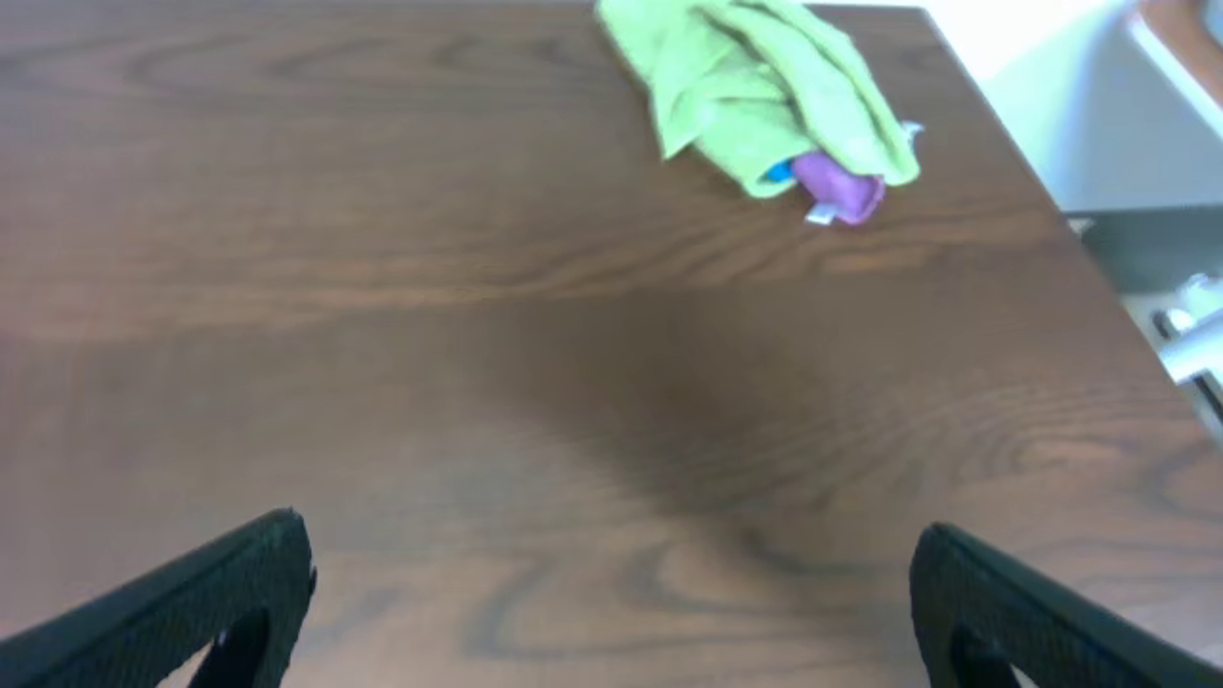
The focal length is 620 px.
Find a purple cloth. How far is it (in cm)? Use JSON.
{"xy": [843, 190], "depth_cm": 49.9}
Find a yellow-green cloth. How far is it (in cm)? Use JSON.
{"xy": [753, 75], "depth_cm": 49.4}
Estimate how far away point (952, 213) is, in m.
0.551
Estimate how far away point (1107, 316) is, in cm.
52.2
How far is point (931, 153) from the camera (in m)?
0.585
